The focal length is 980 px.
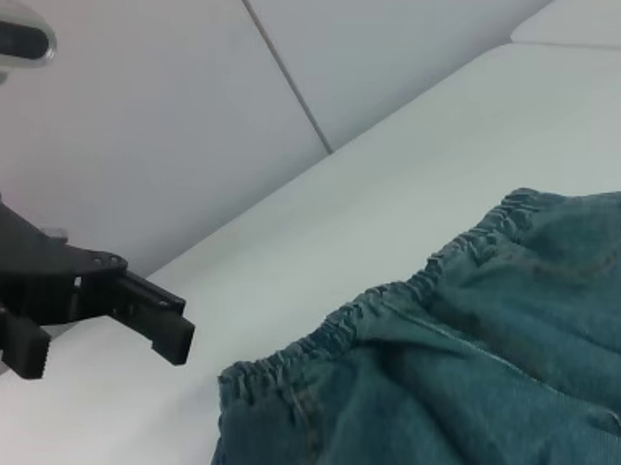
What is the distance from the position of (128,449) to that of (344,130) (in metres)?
0.393

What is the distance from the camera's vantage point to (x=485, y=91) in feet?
2.790

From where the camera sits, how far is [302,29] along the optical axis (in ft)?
2.819

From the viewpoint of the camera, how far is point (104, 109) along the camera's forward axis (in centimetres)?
82.8

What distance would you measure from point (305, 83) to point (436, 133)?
5.20 inches

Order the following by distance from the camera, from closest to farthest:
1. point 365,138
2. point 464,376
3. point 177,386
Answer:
point 464,376 → point 177,386 → point 365,138

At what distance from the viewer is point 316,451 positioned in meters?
0.504

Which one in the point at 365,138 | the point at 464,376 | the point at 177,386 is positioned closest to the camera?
the point at 464,376

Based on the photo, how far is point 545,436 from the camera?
0.415 m

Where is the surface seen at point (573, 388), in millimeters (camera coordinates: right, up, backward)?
(119, -70, -434)

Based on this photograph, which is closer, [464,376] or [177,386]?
[464,376]

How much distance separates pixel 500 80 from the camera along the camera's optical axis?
0.855m

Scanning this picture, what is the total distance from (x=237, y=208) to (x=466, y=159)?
0.244 m

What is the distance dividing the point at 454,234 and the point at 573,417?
0.246 m

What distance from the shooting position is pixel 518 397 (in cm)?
44.9

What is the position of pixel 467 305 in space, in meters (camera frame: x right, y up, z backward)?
(0.087, -0.040, -0.539)

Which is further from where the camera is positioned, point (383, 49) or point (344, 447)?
point (383, 49)

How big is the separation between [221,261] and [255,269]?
0.062 metres

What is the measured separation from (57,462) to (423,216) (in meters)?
0.299

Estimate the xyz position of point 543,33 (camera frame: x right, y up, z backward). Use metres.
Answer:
(0.214, 0.183, -0.897)

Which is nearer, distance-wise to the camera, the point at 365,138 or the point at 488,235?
the point at 488,235

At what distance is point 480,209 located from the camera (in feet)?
2.168

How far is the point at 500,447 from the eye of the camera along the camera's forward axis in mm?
427
